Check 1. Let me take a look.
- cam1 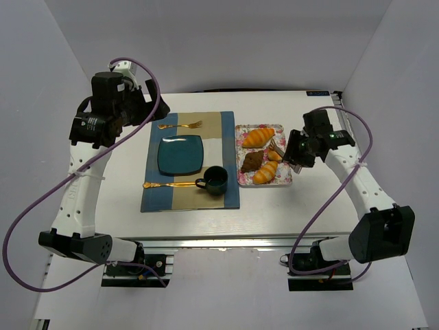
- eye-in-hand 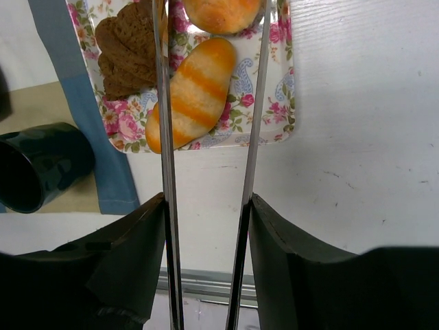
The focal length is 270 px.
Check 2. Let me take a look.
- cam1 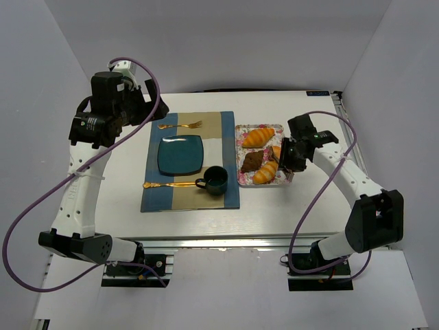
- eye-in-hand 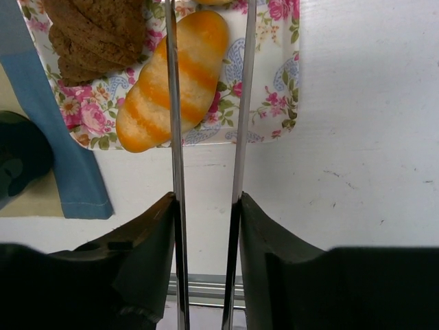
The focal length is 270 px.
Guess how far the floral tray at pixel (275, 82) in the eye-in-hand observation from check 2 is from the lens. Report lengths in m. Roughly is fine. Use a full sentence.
The floral tray at pixel (275, 82) in the eye-in-hand observation from check 2 appears at a camera distance of 0.22 m.
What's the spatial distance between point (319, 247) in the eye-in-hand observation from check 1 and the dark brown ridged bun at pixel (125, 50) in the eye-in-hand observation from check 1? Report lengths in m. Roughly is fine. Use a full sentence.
Measured in 3D, the distance from point (319, 247) in the eye-in-hand observation from check 1 to the dark brown ridged bun at pixel (125, 50) in the eye-in-hand observation from check 1 is 0.23 m.
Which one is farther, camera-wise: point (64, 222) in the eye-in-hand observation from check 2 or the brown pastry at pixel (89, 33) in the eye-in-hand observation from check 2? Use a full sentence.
Between point (64, 222) in the eye-in-hand observation from check 2 and the brown pastry at pixel (89, 33) in the eye-in-hand observation from check 2, the more distant from the lens is point (64, 222) in the eye-in-hand observation from check 2.
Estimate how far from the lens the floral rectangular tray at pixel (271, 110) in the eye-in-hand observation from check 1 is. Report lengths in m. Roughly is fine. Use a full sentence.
From where the picture was taken, the floral rectangular tray at pixel (271, 110) in the eye-in-hand observation from check 1 is about 0.27 m away.
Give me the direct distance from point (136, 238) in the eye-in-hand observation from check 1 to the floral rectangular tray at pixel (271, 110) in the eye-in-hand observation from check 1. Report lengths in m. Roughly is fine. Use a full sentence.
In the real scene, point (136, 238) in the eye-in-hand observation from check 1 and the floral rectangular tray at pixel (271, 110) in the eye-in-hand observation from check 1 are separated by 0.21 m, point to point.
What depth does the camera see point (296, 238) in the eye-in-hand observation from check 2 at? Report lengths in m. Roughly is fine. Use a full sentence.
The distance from the camera to point (296, 238) in the eye-in-hand observation from check 2 is 0.09 m.
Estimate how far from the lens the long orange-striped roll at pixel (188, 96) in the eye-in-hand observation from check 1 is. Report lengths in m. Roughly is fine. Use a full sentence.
In camera coordinates, the long orange-striped roll at pixel (188, 96) in the eye-in-hand observation from check 1 has a depth of 0.24 m.
